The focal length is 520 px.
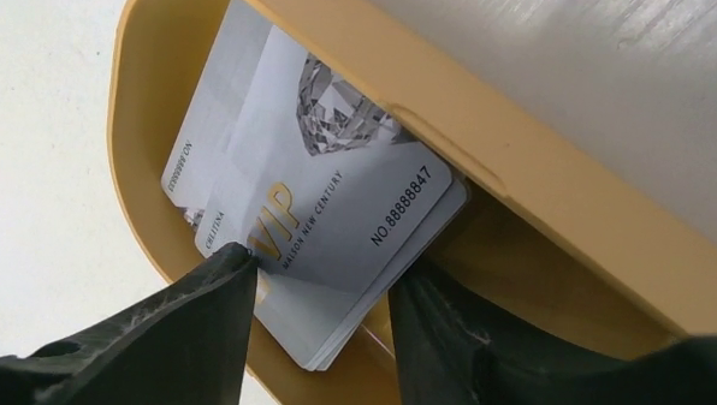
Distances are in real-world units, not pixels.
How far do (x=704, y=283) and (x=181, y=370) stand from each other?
91mm

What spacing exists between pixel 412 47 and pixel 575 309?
0.076m

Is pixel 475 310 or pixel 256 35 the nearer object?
pixel 475 310

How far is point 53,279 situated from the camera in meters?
0.351

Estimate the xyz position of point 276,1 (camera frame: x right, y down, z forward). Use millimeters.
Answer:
(-18, -43, 110)

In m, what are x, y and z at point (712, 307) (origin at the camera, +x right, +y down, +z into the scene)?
(0.059, 0.017, 0.090)

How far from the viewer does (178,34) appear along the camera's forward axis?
0.487ft

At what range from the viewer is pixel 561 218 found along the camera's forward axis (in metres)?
0.090

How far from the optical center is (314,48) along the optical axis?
0.101 m

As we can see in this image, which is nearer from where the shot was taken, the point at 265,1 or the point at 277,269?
the point at 265,1

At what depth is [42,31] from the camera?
0.248 metres

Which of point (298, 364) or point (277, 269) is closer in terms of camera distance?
point (277, 269)

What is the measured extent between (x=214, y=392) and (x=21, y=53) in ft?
0.847

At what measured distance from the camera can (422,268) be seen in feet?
0.404

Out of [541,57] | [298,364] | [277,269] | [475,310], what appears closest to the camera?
[475,310]

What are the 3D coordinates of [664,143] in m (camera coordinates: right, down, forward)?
(0.064, -0.012, 0.111)

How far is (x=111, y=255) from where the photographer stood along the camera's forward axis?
0.930 ft

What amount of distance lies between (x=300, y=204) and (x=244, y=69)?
1.47 inches

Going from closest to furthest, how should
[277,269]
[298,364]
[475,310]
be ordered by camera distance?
1. [475,310]
2. [277,269]
3. [298,364]

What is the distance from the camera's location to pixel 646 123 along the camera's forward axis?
0.366 ft

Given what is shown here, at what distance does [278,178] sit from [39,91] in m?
0.216

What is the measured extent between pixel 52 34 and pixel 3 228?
21.2cm

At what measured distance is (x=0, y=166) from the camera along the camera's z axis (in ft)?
1.121
